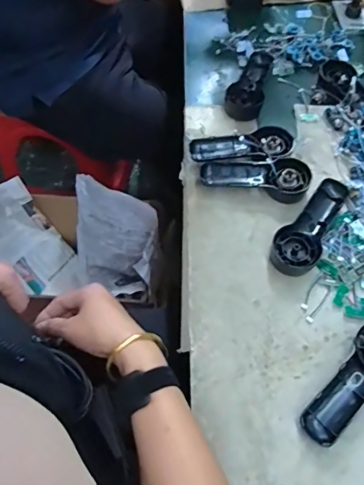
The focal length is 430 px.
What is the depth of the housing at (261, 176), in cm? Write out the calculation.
Endpoints: (201, 165), (308, 188)
Physical size ≈ 15.4 cm
Size in the image = √((308 − 201)² + (188 − 165)²) = 109 px
Depth = focal length × physical size ÷ size in the image = 430 × 15.4 ÷ 109 = 60.8 cm
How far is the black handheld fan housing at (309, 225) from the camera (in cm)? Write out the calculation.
Endpoints: (328, 178), (284, 274)
Physical size ≈ 13.8 cm
Size in the image = √((328 − 284)² + (274 − 178)²) = 106 px
Depth = focal length × physical size ÷ size in the image = 430 × 13.8 ÷ 106 = 56.0 cm
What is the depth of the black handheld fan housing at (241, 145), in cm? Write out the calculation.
Endpoints: (188, 151), (293, 140)
Physical size ≈ 15.3 cm
Size in the image = √((293 − 188)² + (151 − 140)²) = 106 px
Depth = focal length × physical size ÷ size in the image = 430 × 15.3 ÷ 106 = 62.1 cm
